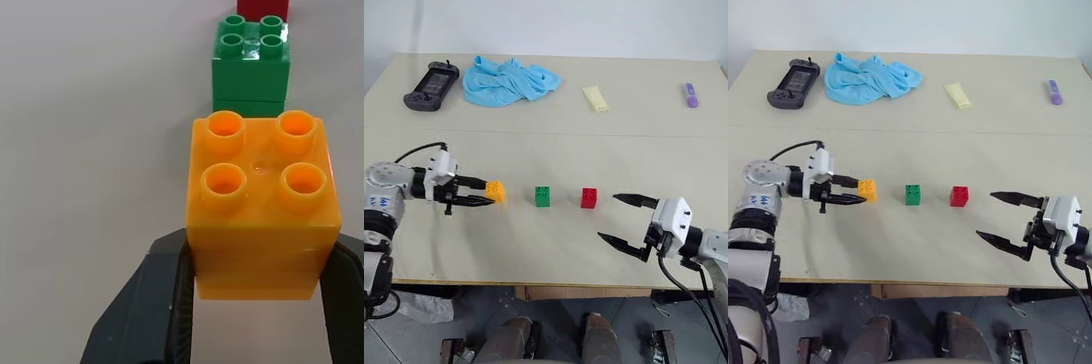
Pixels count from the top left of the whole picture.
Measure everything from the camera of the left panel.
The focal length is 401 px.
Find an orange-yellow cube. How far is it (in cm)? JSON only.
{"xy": [262, 205], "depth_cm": 8.5}
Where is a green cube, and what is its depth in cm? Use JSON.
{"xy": [252, 64], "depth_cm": 17.1}
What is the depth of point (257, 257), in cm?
9.1
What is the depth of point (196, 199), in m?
0.087
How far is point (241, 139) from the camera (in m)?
0.092
